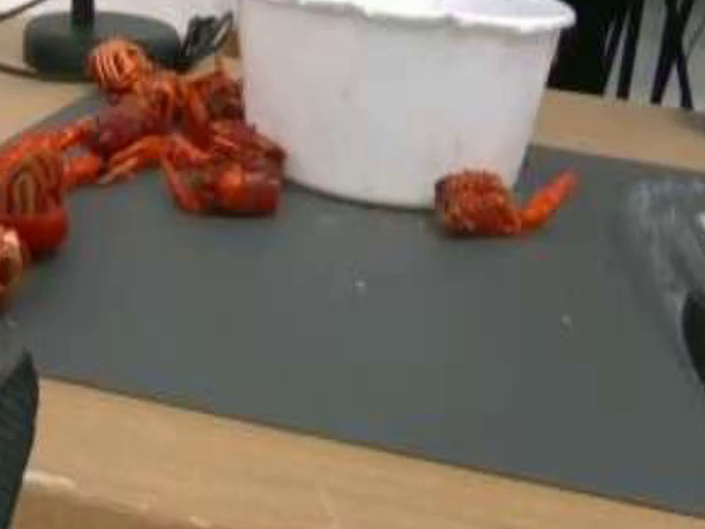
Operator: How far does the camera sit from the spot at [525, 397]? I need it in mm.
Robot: 319
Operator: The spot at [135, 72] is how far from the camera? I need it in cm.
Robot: 60.5
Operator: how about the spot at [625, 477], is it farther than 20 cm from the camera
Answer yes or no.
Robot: Yes.
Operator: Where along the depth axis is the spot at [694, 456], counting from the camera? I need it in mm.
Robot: 300
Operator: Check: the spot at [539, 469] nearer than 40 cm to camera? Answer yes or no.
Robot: Yes.
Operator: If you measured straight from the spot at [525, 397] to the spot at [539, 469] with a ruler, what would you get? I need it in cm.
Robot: 4.2
